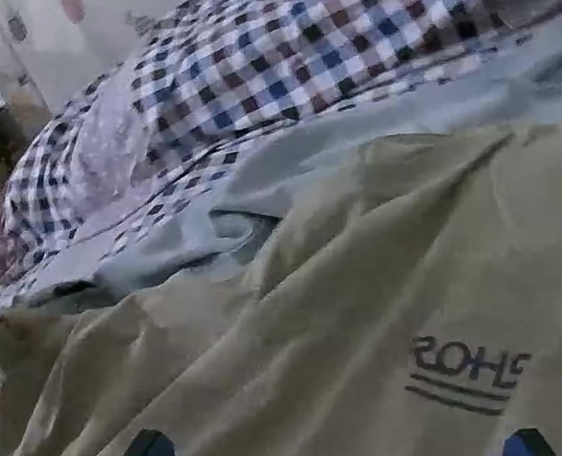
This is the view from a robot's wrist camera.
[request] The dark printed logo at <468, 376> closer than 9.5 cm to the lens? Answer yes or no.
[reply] No.
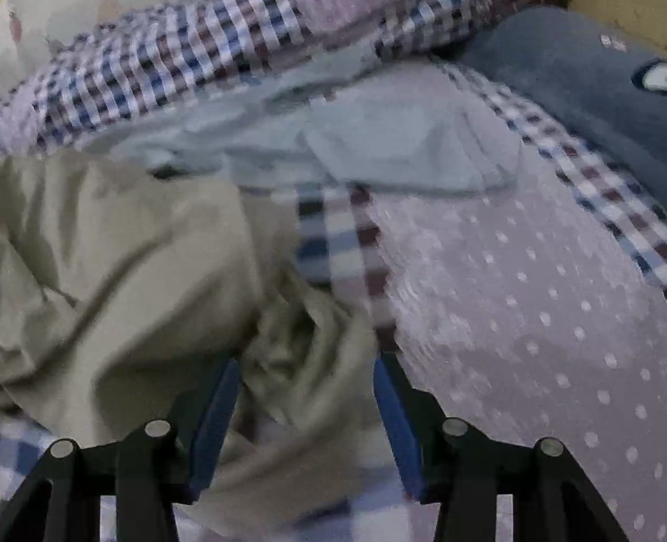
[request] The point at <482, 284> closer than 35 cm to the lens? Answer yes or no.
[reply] Yes.
